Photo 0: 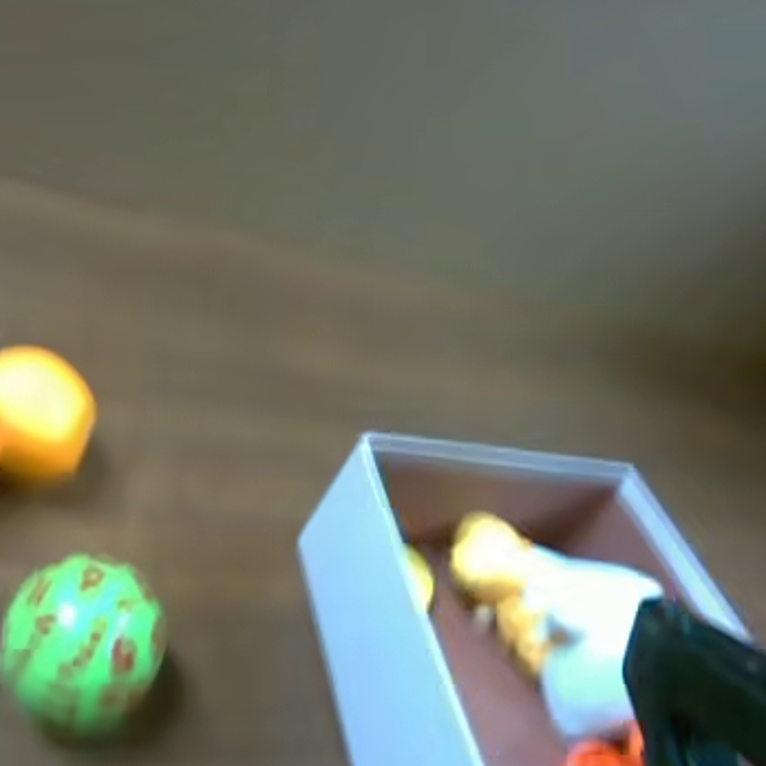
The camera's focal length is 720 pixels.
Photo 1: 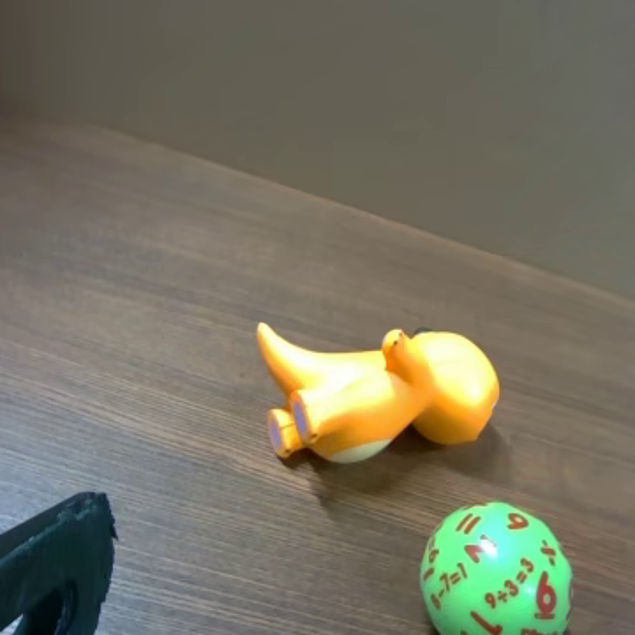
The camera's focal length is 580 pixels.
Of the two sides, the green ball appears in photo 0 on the left.
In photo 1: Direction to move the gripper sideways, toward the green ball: right.
